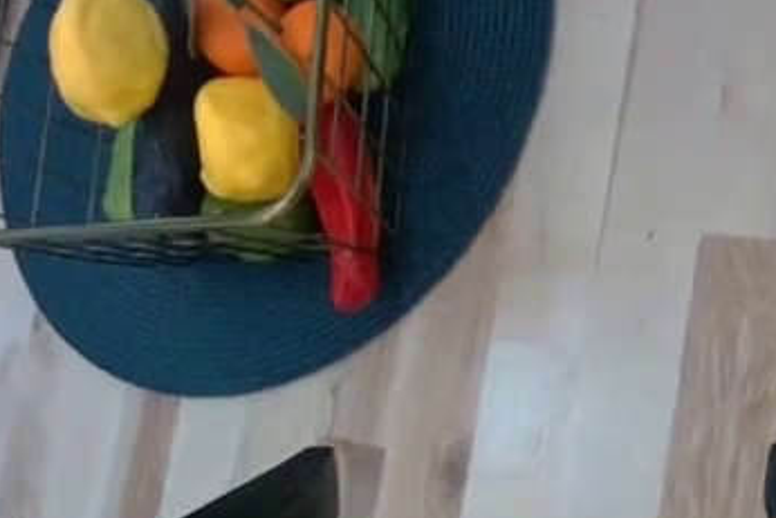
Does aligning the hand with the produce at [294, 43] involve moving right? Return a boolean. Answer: False
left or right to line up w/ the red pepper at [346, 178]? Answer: Left
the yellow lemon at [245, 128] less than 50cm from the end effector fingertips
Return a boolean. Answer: True
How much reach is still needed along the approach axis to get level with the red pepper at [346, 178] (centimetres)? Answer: 24.1cm
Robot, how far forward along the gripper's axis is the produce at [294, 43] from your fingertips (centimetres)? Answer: 24.3cm
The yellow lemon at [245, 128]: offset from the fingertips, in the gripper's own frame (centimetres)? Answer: 11.7cm left, 3.9cm up, 23.8cm forward
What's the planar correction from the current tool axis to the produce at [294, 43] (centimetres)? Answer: 9.3cm left, 7.4cm up
